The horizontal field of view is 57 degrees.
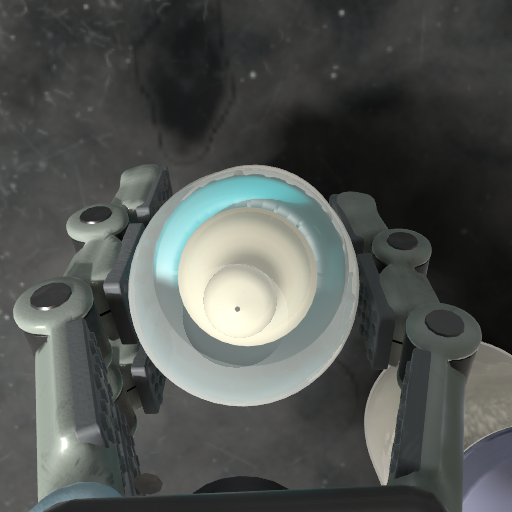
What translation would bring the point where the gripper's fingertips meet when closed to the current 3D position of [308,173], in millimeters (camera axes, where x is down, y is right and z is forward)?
(-37, 28, 100)

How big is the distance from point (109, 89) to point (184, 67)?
0.041 metres

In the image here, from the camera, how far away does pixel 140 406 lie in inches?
4.81

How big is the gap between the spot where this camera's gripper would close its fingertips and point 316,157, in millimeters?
113

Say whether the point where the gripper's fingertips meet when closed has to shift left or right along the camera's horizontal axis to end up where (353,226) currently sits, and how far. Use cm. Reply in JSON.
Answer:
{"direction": "right", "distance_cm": 2.7}

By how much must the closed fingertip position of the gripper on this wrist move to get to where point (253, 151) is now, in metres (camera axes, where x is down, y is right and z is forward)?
(-0.048, -0.001, 0.099)

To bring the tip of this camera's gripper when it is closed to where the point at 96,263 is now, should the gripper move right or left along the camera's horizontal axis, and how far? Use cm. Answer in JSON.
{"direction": "left", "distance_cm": 3.4}

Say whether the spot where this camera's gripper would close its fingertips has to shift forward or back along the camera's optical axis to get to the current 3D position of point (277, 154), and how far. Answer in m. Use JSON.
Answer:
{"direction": "forward", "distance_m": 0.099}

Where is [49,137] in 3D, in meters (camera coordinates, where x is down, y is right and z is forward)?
(-0.062, -0.108, 0.245)

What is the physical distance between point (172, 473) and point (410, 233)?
0.212 meters

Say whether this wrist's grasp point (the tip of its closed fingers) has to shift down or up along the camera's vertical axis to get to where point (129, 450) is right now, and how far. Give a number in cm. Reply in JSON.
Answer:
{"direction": "down", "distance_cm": 4.7}

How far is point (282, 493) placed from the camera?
0.035 m

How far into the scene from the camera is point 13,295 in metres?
0.256

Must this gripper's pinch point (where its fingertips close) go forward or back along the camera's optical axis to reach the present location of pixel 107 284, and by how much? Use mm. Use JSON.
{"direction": "back", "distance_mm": 50}

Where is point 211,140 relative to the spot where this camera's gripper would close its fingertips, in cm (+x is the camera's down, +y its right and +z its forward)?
(-5.4, -2.3, 9.8)

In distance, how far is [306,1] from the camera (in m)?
0.235

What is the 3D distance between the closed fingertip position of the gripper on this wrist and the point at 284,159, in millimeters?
109

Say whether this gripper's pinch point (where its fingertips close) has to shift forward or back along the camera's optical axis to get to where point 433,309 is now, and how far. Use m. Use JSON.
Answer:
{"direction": "back", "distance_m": 0.045}

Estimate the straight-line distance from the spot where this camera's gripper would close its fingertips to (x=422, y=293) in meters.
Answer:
0.056

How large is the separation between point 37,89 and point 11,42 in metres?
0.026
